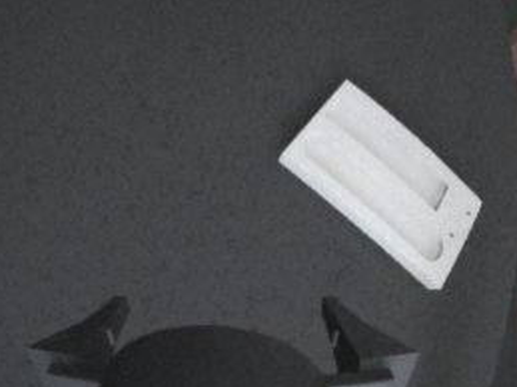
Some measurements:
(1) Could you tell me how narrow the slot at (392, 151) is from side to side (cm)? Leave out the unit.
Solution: 4.0
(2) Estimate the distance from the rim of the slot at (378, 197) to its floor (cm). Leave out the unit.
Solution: 0.8
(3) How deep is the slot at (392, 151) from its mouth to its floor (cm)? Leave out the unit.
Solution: 1.0
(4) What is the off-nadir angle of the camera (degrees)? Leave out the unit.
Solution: 18
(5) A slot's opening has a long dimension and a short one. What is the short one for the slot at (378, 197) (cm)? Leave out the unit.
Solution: 3.4
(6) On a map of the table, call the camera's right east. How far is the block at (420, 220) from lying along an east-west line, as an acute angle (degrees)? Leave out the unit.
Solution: 38
